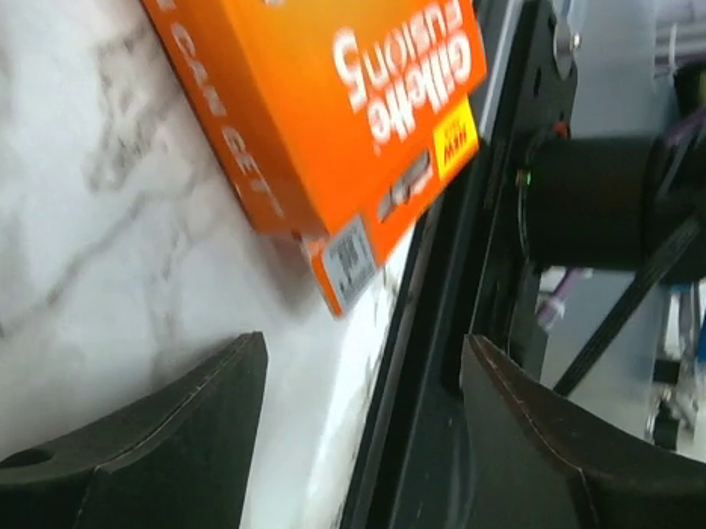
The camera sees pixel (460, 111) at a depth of 0.20 meters.
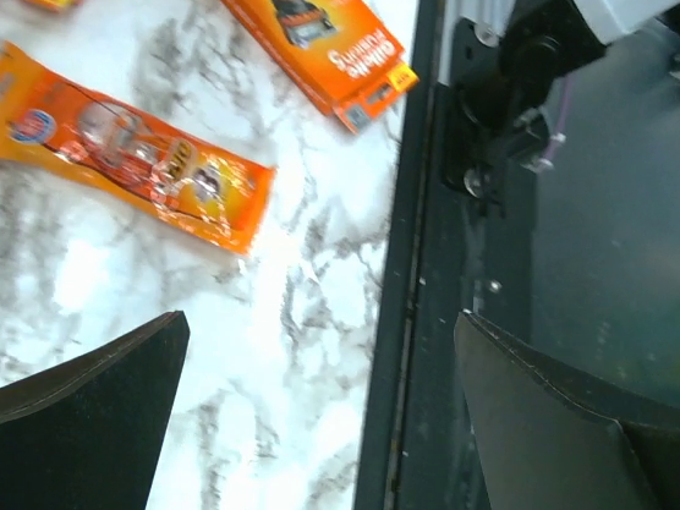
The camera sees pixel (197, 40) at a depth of 0.37 meters.
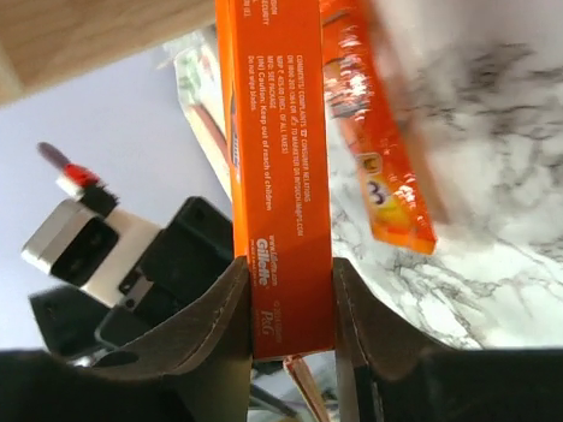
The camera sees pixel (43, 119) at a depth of 0.89 meters.
